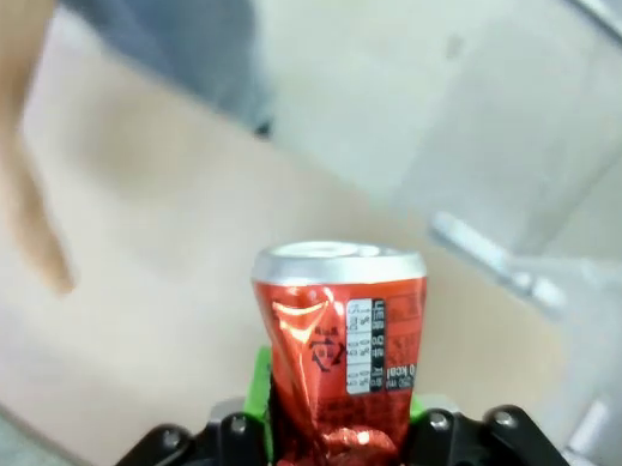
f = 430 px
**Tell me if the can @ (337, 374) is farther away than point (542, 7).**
no

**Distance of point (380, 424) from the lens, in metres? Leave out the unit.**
0.101

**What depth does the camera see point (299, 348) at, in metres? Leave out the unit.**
0.100

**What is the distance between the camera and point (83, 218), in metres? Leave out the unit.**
0.238

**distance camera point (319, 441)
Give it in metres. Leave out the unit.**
0.101

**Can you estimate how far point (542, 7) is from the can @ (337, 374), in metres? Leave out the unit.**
1.488

